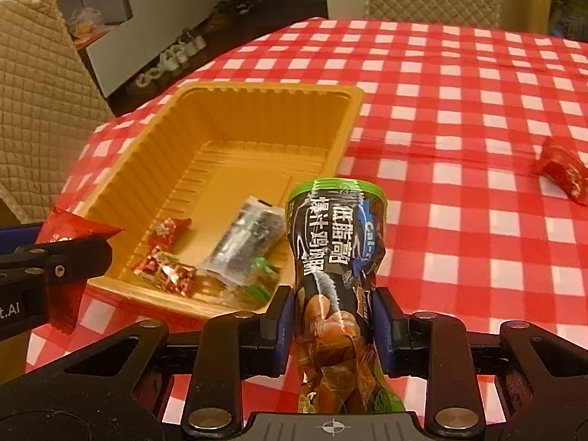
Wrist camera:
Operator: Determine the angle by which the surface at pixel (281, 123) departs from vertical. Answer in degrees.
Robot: Roughly 14°
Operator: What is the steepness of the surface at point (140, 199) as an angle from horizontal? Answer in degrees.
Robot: Roughly 76°
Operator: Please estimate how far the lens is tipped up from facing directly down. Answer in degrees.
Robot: Roughly 44°
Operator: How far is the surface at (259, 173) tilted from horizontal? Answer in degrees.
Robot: Roughly 1°
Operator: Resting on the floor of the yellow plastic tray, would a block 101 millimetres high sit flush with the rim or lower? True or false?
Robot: False
